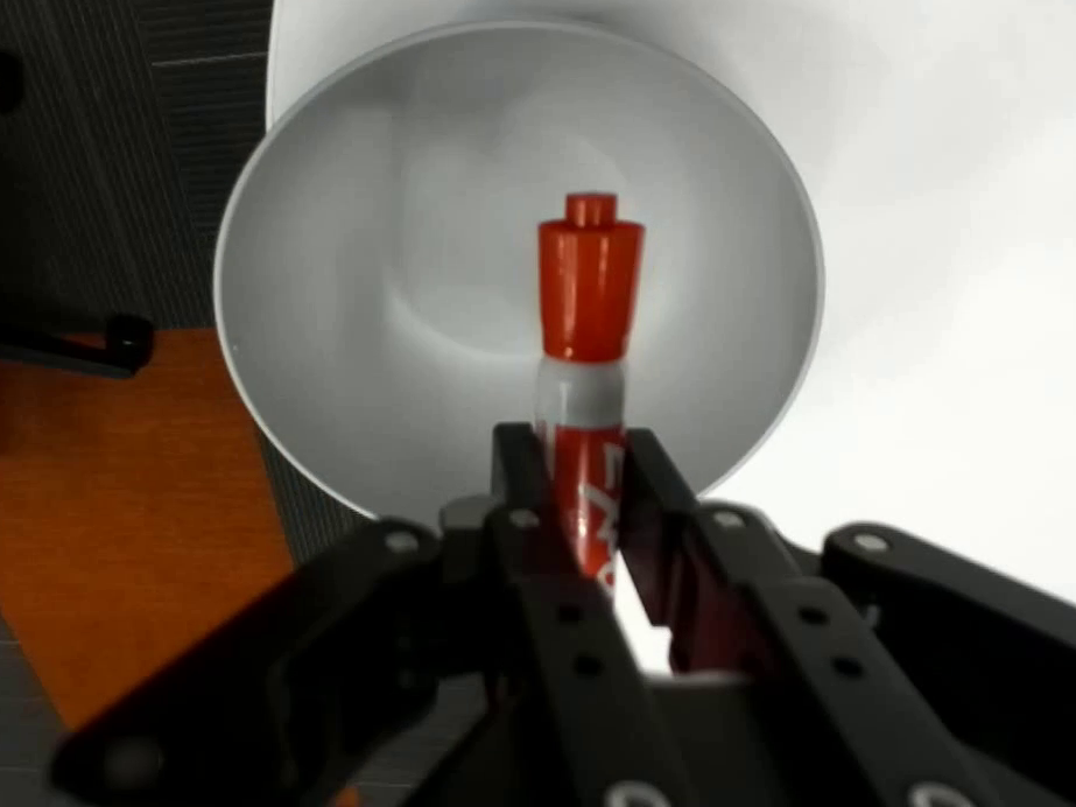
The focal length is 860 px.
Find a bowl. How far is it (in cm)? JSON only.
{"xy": [485, 117], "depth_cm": 26.7}
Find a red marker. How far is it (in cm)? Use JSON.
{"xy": [589, 243], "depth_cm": 14.9}
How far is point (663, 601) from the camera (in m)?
0.135
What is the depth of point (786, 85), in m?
0.263
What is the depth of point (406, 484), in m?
0.285
